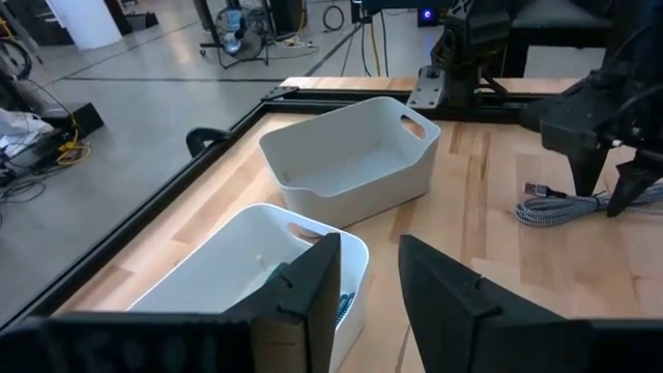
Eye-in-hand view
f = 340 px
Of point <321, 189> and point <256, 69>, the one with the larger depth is point <256, 69>.
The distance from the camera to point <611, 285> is 294 mm.
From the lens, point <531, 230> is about 355 mm away.
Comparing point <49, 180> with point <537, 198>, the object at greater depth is point <49, 180>.
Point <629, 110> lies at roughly 262 mm from the camera.
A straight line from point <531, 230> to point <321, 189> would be 256 mm long.
